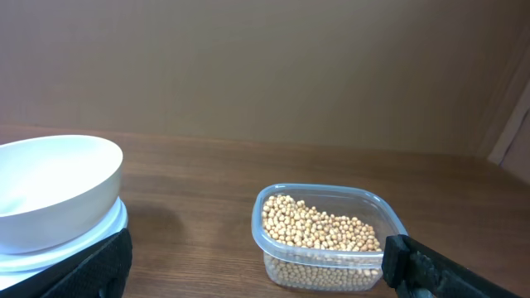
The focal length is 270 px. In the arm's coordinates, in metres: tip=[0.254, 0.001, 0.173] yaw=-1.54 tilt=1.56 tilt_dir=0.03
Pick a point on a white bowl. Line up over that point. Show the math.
White bowl: pixel (60, 169)
Going straight down, the gripper lands: below the picture
Error right in the picture: about -0.263 m
Error up in the picture: about 0.236 m
Picture right, in the arm's axes = (cos(yaw), sin(yaw)) = (cos(-1.54), sin(-1.54)) = (0.031, -1.000)
Picture up, in the arm's axes = (-sin(yaw), cos(yaw)) = (1.000, 0.031)
Move = error right * picture right + error up * picture up = -0.263 * (0.031, -1.000) + 0.236 * (1.000, 0.031) = (0.228, 0.270) m
New position = tip + move = (0.254, 0.001) + (0.228, 0.270) = (0.482, 0.271) m
Distance to move = sqrt(0.228^2 + 0.270^2) = 0.353 m
Lined up before the move (within 0.02 m)? 0.353 >= 0.02, so no
